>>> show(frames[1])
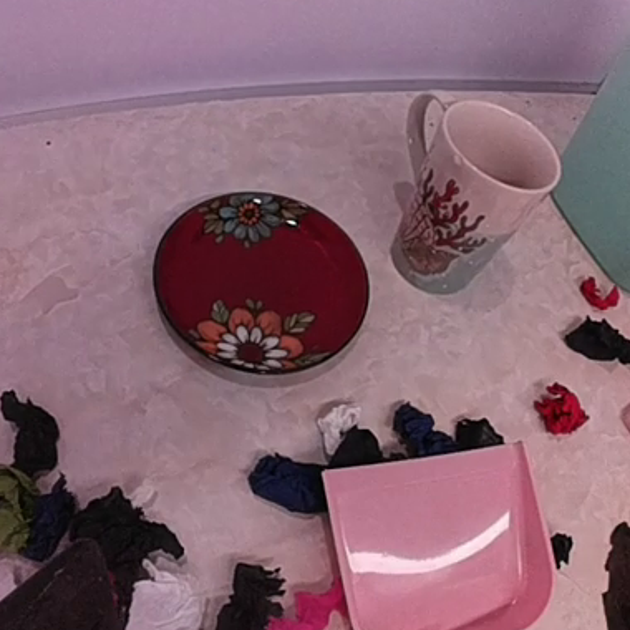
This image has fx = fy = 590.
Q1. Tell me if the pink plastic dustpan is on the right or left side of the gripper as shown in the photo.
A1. right

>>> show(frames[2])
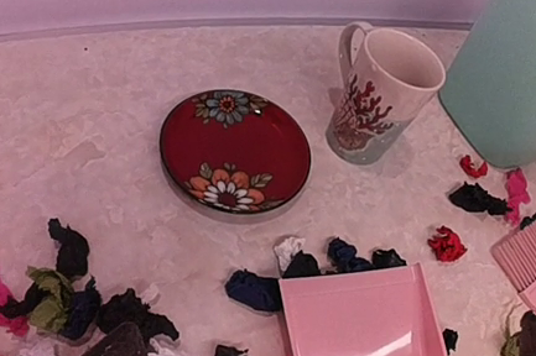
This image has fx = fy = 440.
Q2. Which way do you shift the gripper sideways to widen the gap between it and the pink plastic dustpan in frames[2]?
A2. left

